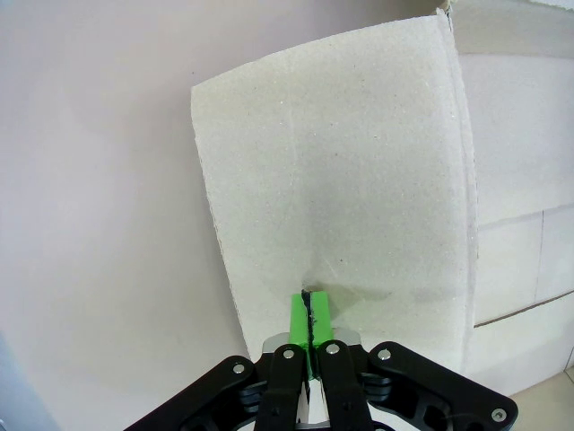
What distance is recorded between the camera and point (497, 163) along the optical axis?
20.1 cm

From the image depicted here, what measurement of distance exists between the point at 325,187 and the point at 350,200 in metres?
0.01

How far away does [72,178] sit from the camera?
222 millimetres

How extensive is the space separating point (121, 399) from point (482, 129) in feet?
1.39

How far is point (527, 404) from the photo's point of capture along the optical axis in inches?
9.55

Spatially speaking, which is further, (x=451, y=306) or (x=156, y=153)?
(x=156, y=153)

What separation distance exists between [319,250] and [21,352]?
0.41 m

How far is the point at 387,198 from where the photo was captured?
0.440ft

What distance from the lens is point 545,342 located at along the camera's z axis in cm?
24.3

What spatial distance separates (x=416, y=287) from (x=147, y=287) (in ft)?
0.66

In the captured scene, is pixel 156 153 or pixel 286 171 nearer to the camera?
pixel 286 171

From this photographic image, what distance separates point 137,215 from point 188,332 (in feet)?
0.34

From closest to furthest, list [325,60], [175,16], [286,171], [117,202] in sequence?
[325,60]
[286,171]
[175,16]
[117,202]

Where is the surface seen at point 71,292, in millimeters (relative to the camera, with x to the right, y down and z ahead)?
(-201, 68, 252)

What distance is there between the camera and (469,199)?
0.12m

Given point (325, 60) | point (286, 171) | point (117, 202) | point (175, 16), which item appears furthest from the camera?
point (117, 202)

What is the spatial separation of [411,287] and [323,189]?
62 mm

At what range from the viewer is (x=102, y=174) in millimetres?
220

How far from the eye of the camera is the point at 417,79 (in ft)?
0.38

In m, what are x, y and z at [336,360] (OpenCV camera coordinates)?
(0.016, 0.045, 0.096)

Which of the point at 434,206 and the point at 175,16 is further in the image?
the point at 175,16

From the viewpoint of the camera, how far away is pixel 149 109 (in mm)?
205

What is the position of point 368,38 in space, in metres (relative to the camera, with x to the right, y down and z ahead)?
(0.033, -0.073, 0.114)
